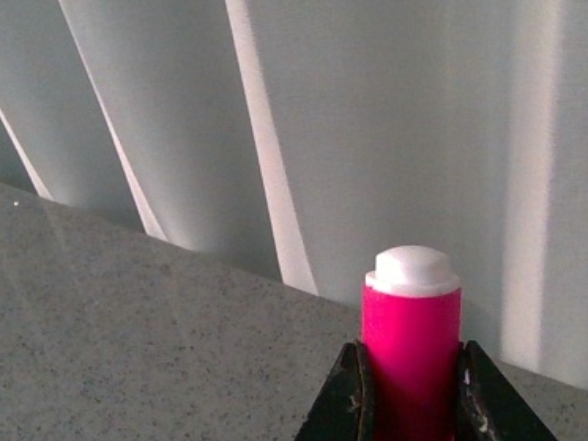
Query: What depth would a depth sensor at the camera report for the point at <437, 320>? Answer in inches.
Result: About 3.5 inches
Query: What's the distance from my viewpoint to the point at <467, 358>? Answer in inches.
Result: About 3.5 inches
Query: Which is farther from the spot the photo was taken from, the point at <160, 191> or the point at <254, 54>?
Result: The point at <160, 191>
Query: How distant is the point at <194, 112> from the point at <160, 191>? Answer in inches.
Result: About 3.2 inches
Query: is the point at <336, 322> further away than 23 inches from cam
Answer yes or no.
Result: No
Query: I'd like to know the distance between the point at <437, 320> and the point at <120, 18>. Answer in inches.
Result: About 14.3 inches
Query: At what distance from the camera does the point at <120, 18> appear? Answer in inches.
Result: About 15.8 inches
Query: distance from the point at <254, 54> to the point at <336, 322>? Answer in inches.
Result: About 7.1 inches
